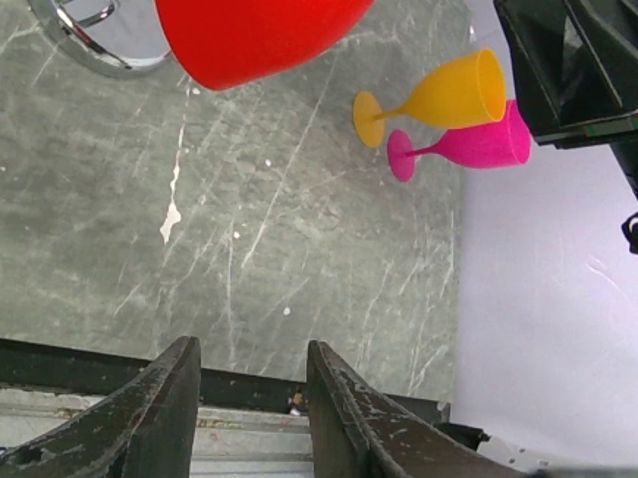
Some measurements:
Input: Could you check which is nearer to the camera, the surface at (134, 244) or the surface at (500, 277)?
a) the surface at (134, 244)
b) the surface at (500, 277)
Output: a)
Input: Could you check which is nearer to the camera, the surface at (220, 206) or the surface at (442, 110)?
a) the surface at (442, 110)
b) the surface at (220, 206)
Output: b)
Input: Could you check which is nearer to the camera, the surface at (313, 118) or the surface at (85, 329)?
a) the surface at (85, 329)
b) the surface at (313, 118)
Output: a)
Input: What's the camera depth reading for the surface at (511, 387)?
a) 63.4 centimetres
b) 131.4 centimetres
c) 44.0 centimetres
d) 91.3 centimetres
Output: d)
